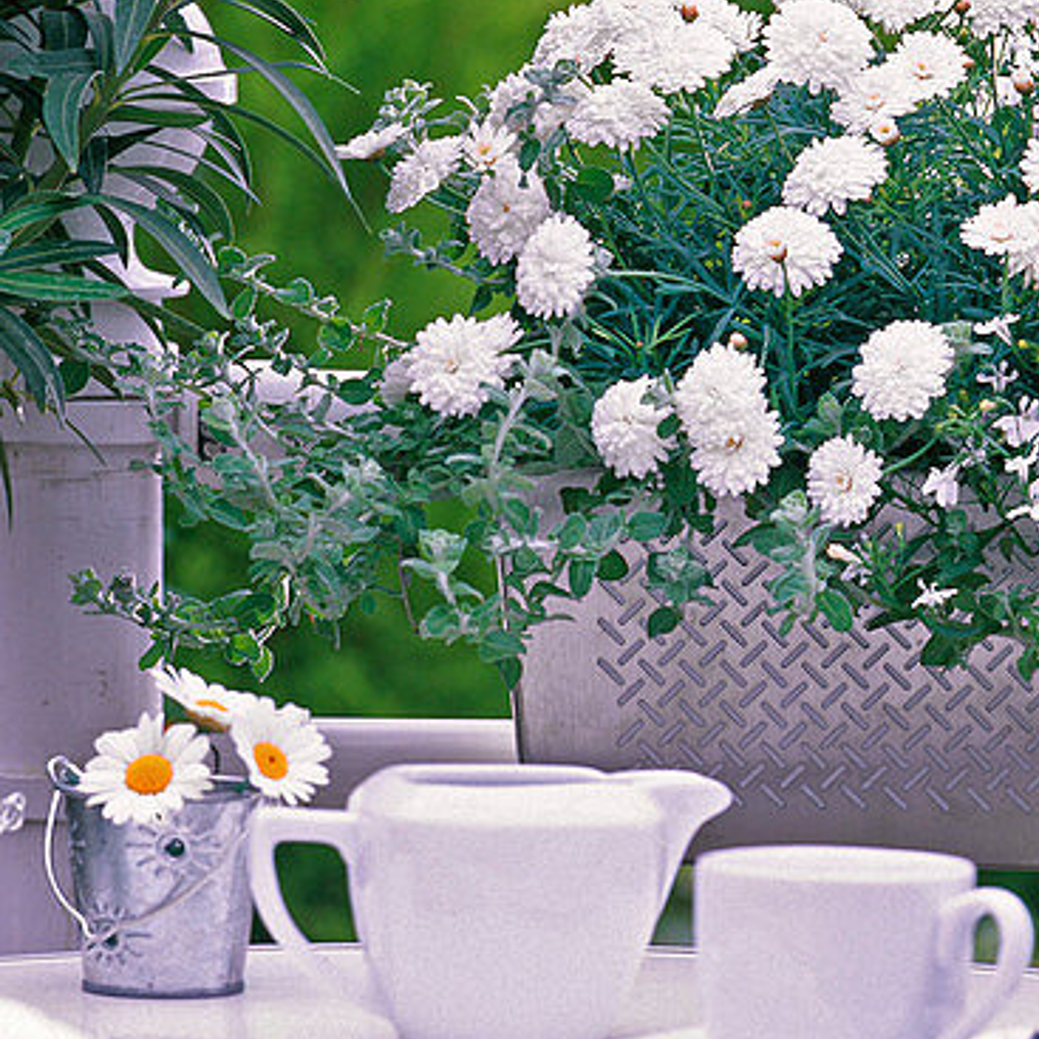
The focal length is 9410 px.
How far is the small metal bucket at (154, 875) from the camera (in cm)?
299.3
